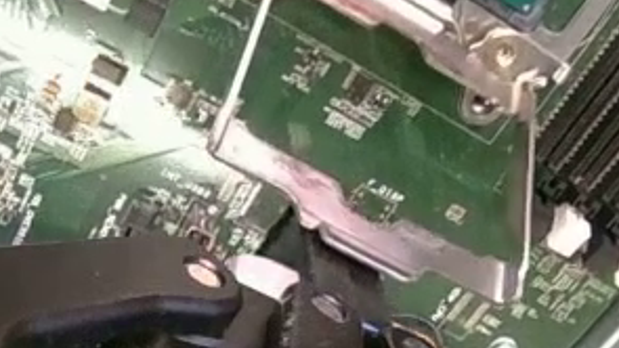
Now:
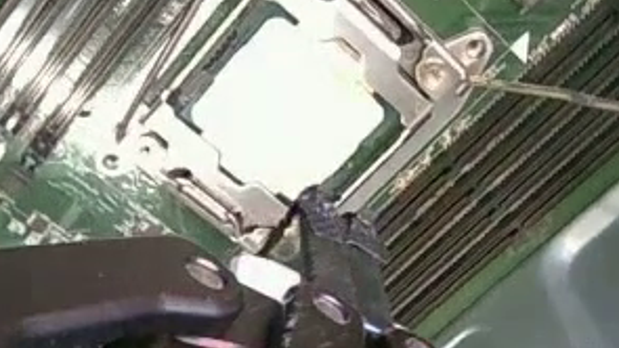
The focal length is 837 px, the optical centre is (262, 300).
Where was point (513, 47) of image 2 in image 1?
out of view
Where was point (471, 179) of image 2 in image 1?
out of view
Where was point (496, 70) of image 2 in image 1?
out of view
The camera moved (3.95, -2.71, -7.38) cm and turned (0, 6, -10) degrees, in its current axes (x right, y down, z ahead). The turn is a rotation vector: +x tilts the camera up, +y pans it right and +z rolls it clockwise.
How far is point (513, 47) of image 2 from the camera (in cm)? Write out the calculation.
Same point in image 1: out of view, so can't triangulate
Depth: about 23.0 cm
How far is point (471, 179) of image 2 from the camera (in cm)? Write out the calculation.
Same point in image 1: out of view, so can't triangulate
Depth: about 24.7 cm
